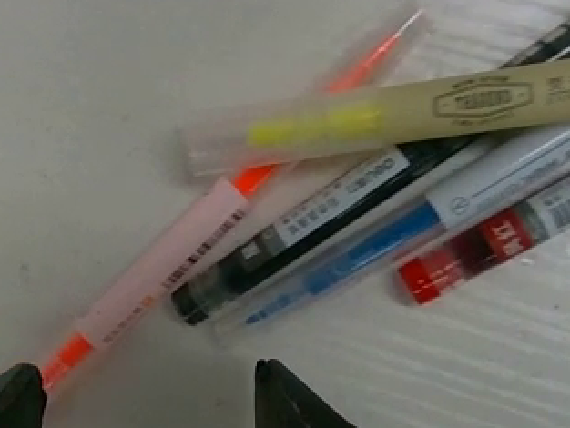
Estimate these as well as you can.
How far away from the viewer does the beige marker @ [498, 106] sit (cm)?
Somewhere near 14.2 centimetres.

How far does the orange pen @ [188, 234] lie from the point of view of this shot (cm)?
Estimated at 16.0 centimetres.

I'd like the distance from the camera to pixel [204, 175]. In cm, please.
The camera is 16.3 centimetres from pixel [204, 175].

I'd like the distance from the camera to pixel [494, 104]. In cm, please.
Approximately 14.2 centimetres.

